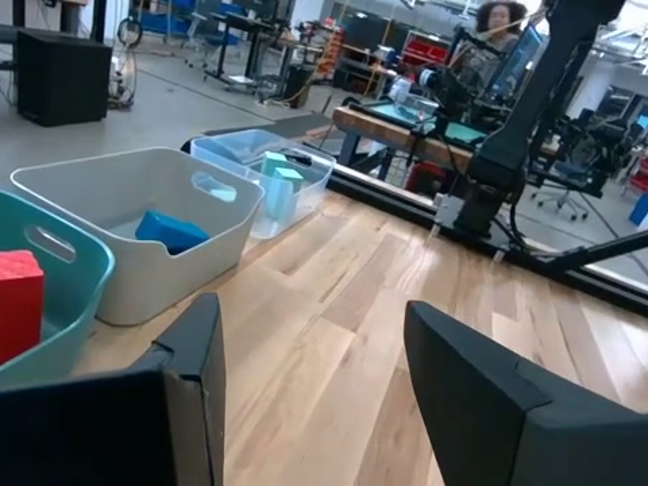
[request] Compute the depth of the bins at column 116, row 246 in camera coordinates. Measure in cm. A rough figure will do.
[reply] 29 cm
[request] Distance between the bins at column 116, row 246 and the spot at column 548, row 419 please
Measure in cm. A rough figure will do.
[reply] 28 cm
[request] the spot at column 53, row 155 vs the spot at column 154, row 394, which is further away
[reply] the spot at column 53, row 155
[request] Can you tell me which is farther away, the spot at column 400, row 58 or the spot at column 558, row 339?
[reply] the spot at column 400, row 58
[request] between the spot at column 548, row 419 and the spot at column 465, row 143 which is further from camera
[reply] the spot at column 465, row 143
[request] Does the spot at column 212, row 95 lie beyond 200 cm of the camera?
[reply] yes
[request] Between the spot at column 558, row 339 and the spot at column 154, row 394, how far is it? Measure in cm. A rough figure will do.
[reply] 57 cm
